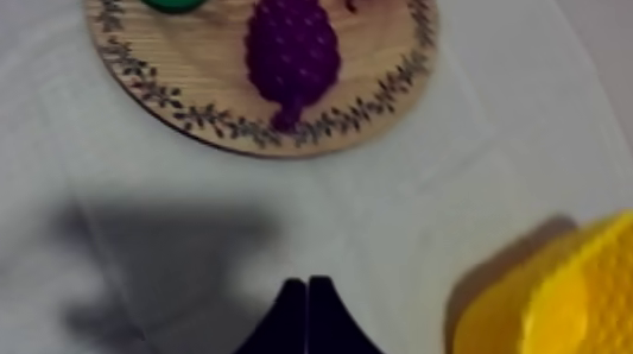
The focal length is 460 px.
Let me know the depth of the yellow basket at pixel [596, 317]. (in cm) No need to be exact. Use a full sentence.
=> Seen from the camera, the yellow basket at pixel [596, 317] lies at a depth of 41 centimetres.
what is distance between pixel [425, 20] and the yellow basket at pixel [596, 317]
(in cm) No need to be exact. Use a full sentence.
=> The estimated distance from the yellow basket at pixel [596, 317] to pixel [425, 20] is 35 centimetres.
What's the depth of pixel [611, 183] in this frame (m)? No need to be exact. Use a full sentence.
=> The z-distance from the camera to pixel [611, 183] is 0.48 metres.
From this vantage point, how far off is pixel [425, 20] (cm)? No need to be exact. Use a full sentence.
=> From the viewpoint of this photo, pixel [425, 20] is 39 centimetres away.
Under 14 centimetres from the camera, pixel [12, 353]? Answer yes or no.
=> No.
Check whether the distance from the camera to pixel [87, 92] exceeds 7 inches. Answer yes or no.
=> Yes.
